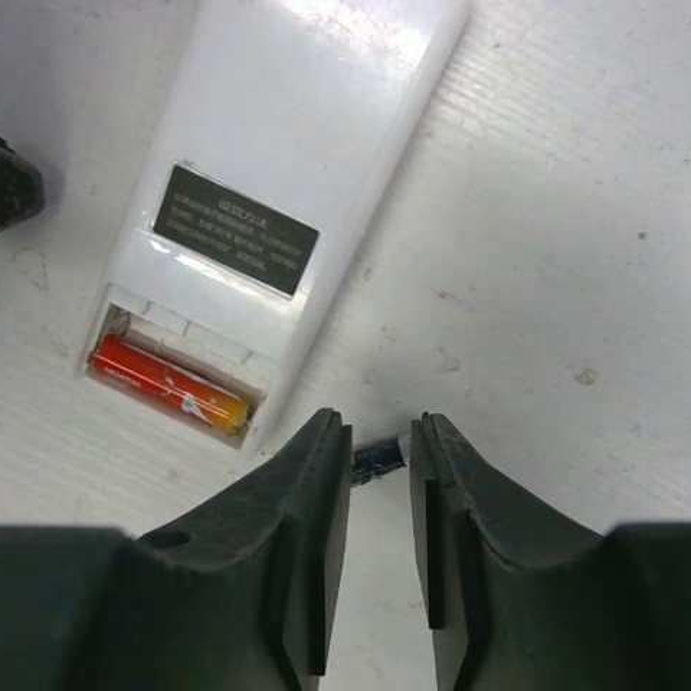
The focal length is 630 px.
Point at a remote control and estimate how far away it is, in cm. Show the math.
Location: (261, 216)
Endpoints: (155, 137), (360, 235)
Size in the image = sqrt((360 - 155)^2 + (235 - 137)^2) = 227 px
True size ≈ 5.2 cm
Distance from the camera = focal length * true size / size in the image = 630 * 5.2 / 227 = 14.4 cm
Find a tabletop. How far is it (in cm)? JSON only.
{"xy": [678, 288], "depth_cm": 16.0}
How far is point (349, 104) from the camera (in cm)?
13.7
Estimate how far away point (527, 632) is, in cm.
5.3
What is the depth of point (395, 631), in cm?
19.5
